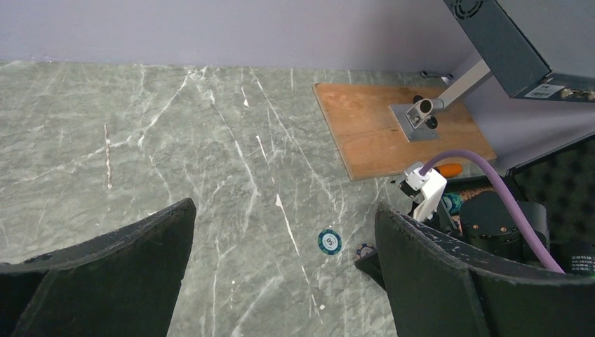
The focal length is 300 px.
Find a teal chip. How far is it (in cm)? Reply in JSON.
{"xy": [329, 239], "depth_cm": 47.1}
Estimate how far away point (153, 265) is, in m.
0.104
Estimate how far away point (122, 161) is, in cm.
41.5
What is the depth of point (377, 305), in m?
0.449
